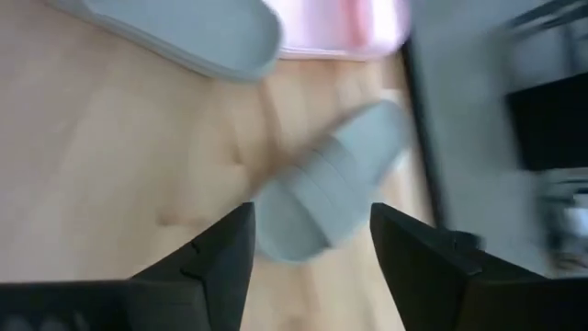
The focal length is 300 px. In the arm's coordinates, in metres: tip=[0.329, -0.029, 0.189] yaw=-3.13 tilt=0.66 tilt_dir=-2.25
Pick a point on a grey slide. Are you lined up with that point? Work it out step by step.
Grey slide: pixel (313, 203)
Going straight down, the gripper lands at: (211, 206)
Offset right in the image ≈ 0.085 m
Offset up in the image ≈ 0.003 m
Image right, in the arm's axes = (cos(yaw), sin(yaw)) = (cos(-3.13), sin(-3.13)) = (-1.000, -0.012)
Image up, in the arm's axes = (-sin(yaw), cos(yaw)) = (0.012, -1.000)
Move = offset right × image right + offset up × image up = 0.085 × (-1.000, -0.012) + 0.003 × (0.012, -1.000) = (-0.085, -0.004) m
Goal = tip + move = (0.329, -0.029) + (-0.085, -0.004) = (0.244, -0.033) m
Length of the move = √((-0.085)² + (-0.004)²) = 0.085 m
Lined up (within 0.02 m)? 0.085 ≥ 0.02, so no
